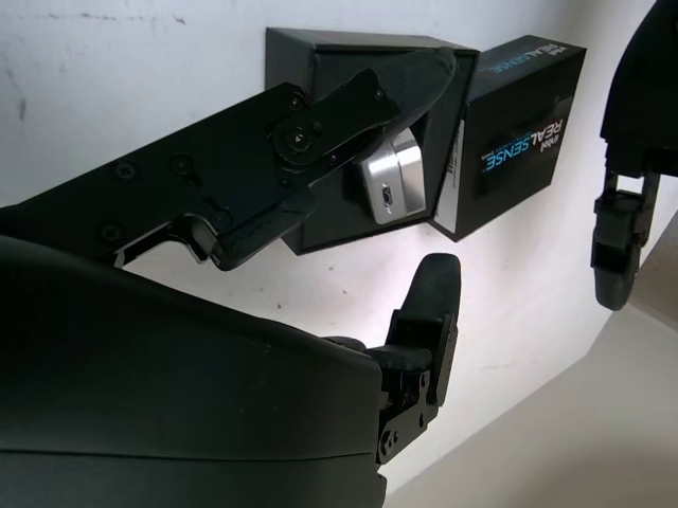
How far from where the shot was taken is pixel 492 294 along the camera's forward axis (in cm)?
45.1

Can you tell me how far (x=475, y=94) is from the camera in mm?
203

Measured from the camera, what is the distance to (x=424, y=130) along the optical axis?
0.640ft

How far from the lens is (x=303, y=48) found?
144mm

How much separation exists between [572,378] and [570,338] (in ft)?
0.970

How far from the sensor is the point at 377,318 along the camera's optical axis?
337 mm

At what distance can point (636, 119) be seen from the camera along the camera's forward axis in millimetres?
214

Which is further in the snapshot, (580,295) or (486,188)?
(580,295)

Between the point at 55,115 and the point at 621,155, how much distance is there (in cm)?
26.7

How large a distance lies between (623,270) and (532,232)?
160 mm

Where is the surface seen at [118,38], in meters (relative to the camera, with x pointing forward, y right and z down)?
(0.141, -0.079, -0.074)

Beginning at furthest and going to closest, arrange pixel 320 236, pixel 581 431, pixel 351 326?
1. pixel 581 431
2. pixel 351 326
3. pixel 320 236

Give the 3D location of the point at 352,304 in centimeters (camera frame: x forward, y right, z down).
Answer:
(30.6, 0.3, 3.7)

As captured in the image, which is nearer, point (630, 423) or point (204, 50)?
point (204, 50)

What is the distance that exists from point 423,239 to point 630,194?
5.23 inches

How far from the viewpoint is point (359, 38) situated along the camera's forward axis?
0.168 meters

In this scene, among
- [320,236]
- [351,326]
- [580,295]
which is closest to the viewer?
[320,236]

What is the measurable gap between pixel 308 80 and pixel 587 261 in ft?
1.865

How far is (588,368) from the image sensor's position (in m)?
1.046

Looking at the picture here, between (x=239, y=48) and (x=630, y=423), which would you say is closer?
(x=239, y=48)

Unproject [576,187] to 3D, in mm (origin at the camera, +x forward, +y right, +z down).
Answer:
(423, 234, -68)

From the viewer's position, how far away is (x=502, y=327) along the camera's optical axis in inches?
20.97

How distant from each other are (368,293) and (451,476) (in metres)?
0.648
